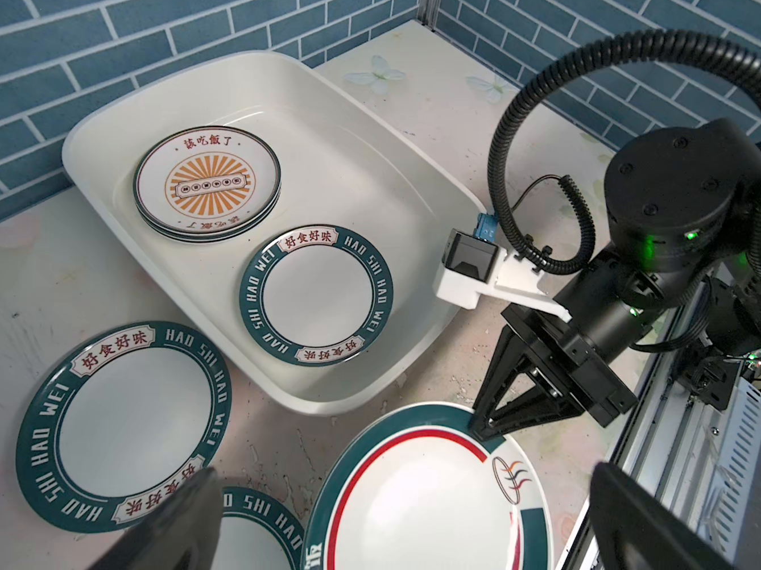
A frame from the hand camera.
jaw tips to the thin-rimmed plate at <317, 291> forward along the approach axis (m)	0.34
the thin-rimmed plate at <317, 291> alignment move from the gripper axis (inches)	4 left, then 6 down
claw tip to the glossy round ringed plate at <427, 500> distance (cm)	22
